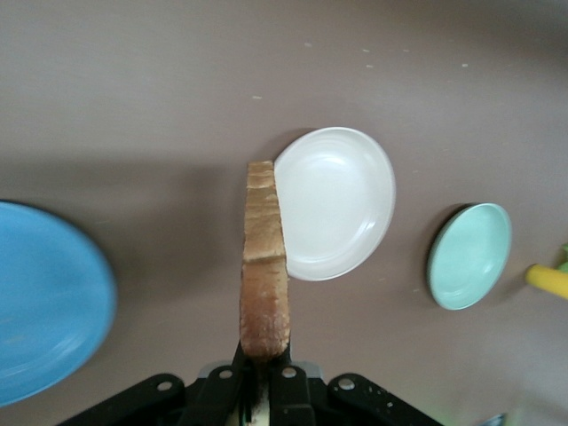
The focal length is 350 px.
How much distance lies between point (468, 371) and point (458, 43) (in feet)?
2.180

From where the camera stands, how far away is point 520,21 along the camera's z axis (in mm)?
538

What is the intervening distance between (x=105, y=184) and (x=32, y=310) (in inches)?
5.55

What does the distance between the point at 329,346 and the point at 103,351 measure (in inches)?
12.54

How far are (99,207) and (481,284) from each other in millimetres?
650

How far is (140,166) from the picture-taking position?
1.145 ft

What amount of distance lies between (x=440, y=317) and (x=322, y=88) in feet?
1.601

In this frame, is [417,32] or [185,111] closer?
[185,111]

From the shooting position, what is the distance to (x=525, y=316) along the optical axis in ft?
2.647

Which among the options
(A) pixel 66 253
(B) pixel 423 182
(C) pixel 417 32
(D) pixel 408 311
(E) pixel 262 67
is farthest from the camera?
(D) pixel 408 311

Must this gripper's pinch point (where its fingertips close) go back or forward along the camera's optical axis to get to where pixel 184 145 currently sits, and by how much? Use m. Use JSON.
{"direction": "forward", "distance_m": 0.199}

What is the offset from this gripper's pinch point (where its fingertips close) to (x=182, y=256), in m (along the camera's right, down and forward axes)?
(-0.110, -0.016, 0.229)

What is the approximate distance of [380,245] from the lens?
1.735ft

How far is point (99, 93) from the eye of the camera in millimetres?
317

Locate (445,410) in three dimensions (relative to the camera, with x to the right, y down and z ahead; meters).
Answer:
(0.349, 0.427, 0.751)

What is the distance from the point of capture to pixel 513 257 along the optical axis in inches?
28.12

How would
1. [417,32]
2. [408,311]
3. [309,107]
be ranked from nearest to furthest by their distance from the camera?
[309,107] < [417,32] < [408,311]

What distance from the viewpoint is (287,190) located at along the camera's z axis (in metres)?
0.414

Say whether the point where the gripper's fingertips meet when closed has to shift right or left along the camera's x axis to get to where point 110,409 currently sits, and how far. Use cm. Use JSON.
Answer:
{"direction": "left", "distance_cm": 4.0}

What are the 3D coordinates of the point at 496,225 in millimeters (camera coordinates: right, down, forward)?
(381, 17, 620)

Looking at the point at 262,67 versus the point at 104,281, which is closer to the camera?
the point at 104,281

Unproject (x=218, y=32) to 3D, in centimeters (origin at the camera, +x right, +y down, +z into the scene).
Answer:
(-7.0, -18.8, 34.9)

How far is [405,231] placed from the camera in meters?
0.546

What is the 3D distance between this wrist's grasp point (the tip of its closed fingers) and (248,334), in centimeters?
4.4

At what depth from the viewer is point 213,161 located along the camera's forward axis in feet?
1.249

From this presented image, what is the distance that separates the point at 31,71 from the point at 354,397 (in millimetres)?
352

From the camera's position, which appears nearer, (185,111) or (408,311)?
(185,111)
